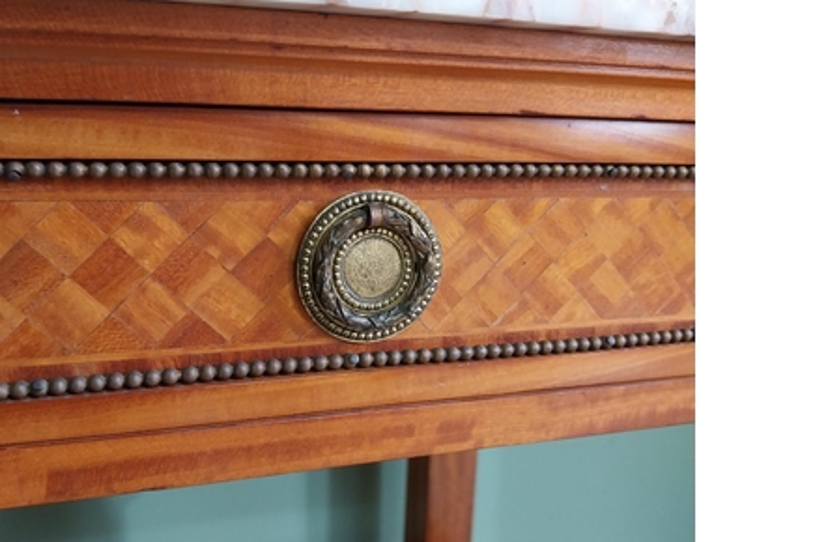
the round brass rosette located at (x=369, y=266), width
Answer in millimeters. About 44 mm.
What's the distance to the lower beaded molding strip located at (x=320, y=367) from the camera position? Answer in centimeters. Close to 41.2 cm.
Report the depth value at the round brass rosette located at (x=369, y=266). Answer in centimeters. Roughly 40.8 cm from the viewpoint.
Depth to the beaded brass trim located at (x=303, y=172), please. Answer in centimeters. 39.5 cm, roughly.
